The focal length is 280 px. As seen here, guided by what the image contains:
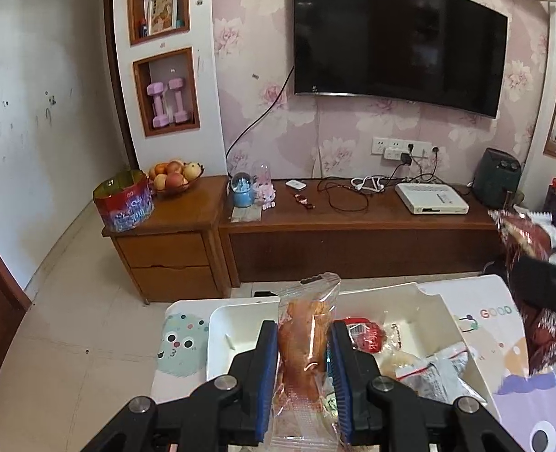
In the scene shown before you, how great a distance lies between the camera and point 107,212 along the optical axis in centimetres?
93.0

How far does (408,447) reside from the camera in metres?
0.044

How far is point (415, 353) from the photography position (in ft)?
1.147

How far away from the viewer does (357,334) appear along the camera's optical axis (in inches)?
13.88

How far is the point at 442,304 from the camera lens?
12.80 inches

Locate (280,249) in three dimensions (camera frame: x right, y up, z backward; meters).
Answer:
(0.013, -0.105, -1.239)

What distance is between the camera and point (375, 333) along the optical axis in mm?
354

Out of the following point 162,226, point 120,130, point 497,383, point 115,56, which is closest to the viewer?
point 497,383

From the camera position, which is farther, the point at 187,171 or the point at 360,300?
the point at 187,171

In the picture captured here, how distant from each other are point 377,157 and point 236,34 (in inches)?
36.29

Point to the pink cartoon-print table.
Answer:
[544,434]

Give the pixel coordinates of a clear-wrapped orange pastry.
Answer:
(306, 347)

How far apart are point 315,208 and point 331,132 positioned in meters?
0.398

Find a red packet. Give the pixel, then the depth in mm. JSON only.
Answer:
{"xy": [362, 335], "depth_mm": 351}

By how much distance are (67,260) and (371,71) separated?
2204mm

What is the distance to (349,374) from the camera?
7.7cm

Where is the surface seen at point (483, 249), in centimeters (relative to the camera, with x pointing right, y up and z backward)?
(106.6, -9.2, -118.8)

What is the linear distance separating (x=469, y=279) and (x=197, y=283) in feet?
3.406

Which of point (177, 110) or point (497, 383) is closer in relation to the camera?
point (497, 383)

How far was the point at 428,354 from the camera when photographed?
0.338 m

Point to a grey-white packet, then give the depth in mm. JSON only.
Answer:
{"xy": [438, 368], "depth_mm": 241}
